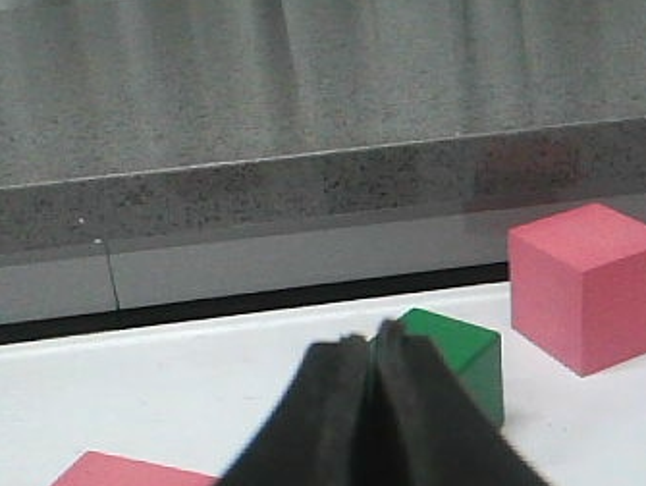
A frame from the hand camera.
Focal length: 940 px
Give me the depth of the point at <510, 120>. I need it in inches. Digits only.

21.4

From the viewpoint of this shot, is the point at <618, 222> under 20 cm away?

no

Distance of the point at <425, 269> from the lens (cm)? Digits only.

57.3

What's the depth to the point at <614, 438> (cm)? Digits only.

42.8

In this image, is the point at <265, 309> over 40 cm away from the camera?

yes

